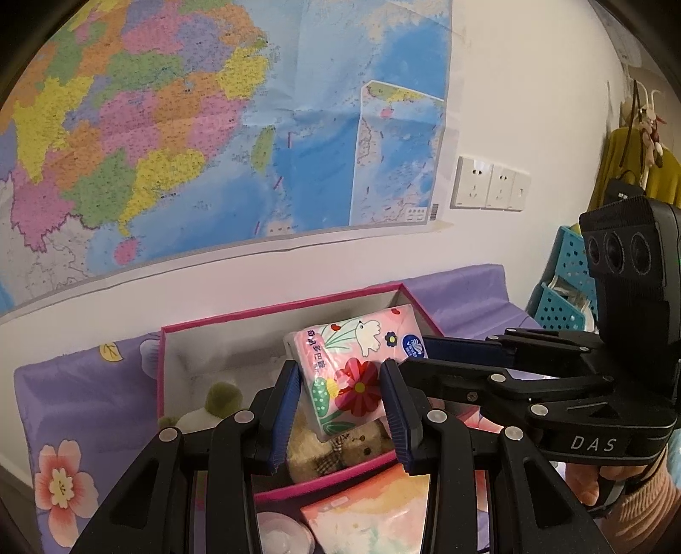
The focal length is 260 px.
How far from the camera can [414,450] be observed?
0.066m

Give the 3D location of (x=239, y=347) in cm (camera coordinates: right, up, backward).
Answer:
(-11.4, -5.5, -27.6)

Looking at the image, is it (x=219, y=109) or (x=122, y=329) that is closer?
(x=219, y=109)

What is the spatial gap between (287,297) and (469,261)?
35.2cm

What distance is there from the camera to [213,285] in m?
0.290

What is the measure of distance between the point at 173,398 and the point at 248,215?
0.662 ft

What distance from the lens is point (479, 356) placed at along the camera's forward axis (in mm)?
132

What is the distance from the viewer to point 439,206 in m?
0.361

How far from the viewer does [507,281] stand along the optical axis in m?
0.593

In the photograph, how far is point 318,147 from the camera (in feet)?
0.806

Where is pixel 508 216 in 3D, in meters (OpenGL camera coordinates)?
(0.347, 0.169, -0.445)

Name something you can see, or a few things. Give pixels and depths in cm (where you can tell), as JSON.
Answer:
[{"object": "purple floral cloth", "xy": [85, 405]}, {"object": "open pink-rimmed box", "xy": [273, 311], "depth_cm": 26.5}, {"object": "brown teddy bear", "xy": [341, 448], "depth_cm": 18.7}]

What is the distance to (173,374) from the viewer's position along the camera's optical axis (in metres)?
0.217

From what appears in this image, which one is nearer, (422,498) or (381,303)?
(422,498)

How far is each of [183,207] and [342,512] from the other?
31.2cm

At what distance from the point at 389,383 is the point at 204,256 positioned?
0.253 meters

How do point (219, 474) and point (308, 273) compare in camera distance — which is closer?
point (219, 474)

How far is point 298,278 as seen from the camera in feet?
1.107
